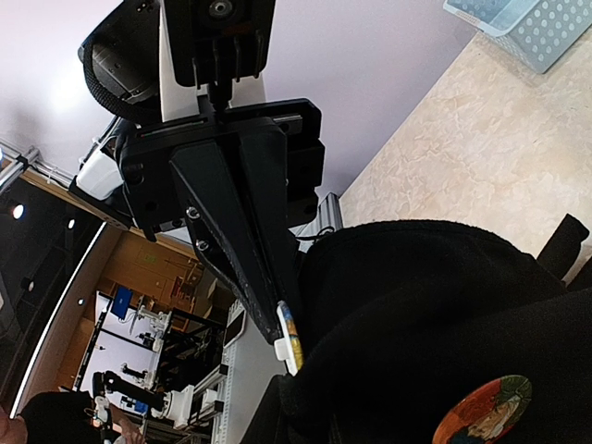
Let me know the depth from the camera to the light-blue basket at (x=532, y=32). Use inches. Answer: 9.2 inches
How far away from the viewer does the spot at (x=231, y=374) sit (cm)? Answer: 75.4 centimetres
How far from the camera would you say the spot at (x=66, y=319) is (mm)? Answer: 3743 millimetres
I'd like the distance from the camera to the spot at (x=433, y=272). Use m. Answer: 0.104 metres
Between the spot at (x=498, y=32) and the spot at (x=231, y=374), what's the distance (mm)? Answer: 881 millimetres
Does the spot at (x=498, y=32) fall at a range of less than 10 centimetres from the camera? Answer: no
